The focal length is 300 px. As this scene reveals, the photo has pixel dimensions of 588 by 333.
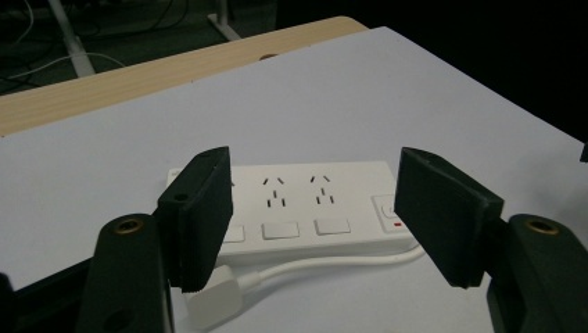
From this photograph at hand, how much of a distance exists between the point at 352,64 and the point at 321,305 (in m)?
0.359

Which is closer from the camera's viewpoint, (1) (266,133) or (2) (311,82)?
(1) (266,133)

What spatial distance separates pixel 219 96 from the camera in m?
0.373

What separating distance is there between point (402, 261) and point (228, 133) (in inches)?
8.59

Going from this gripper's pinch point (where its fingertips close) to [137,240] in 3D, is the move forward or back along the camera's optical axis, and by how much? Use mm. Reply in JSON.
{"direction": "back", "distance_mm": 45}

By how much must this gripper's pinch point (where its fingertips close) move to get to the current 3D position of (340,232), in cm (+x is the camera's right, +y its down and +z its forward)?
(2.8, 5.2, 13.5)

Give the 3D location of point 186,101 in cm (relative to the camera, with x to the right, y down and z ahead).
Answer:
(-12.9, -7.8, 36.1)

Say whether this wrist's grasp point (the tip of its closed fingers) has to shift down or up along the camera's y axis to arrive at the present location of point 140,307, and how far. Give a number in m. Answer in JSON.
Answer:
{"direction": "down", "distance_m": 0.022}

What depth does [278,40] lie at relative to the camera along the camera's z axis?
52.0 cm

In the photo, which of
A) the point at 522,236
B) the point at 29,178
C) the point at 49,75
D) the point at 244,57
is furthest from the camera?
the point at 49,75

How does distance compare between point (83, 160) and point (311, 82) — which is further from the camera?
point (311, 82)

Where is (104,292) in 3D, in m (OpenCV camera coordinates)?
(-0.034, 0.023, 0.054)

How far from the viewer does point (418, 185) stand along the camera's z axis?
9.6 cm

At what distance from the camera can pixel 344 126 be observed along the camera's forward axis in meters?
0.367

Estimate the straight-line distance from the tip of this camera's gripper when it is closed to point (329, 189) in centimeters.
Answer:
16.5

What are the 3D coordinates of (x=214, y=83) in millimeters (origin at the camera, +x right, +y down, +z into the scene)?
(-103, -107, 388)

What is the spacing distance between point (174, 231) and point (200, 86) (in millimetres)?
341

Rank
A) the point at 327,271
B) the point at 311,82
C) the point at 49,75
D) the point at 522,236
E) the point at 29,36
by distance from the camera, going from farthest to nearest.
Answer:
the point at 29,36, the point at 49,75, the point at 311,82, the point at 327,271, the point at 522,236

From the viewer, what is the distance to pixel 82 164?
0.288 metres

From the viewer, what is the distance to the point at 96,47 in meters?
1.568

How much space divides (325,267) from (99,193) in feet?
0.695

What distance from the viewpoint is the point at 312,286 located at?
0.240m

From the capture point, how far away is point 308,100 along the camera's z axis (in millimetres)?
390

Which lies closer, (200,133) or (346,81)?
(200,133)

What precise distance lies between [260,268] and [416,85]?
14.30 inches

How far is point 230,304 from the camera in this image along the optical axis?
0.685 feet

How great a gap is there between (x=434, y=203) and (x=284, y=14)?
1.431 meters
